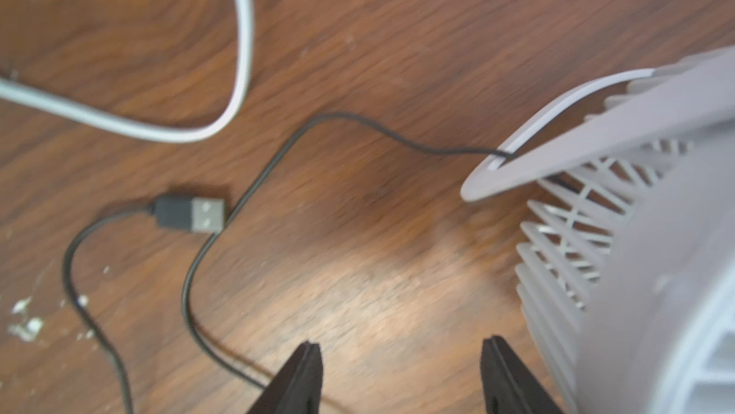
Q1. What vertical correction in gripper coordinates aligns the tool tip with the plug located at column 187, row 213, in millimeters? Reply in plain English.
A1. The TCP, moving up or down in the gripper's frame to center on the plug located at column 187, row 213, needs to go 20 millimeters up.

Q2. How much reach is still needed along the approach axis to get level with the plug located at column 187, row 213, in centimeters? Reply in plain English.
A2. The along-axis distance from the fingertips to the plug located at column 187, row 213 works out to 4.7 centimeters.

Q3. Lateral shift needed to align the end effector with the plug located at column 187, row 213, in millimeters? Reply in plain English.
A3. The lateral shift required before the jaws line up with the plug located at column 187, row 213 is 86 millimeters left.

